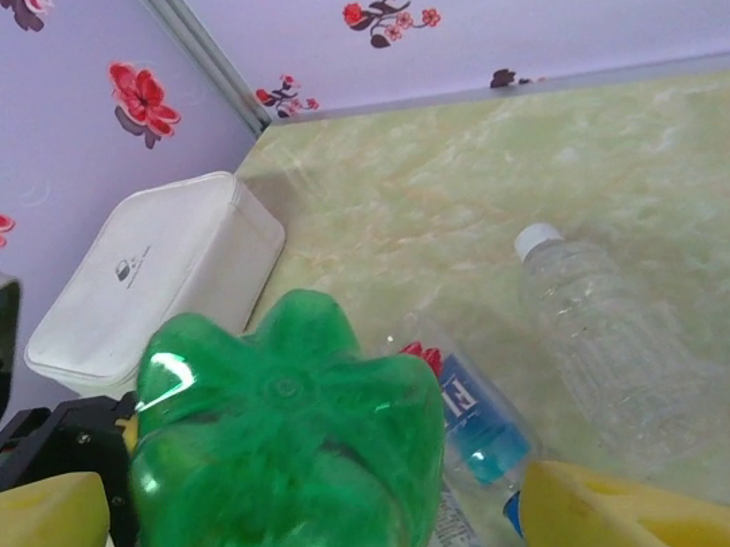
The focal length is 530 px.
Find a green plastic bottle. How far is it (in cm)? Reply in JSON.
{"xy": [288, 456], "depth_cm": 8.1}
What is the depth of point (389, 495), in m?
0.082
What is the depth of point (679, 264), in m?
0.334
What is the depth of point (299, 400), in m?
0.090
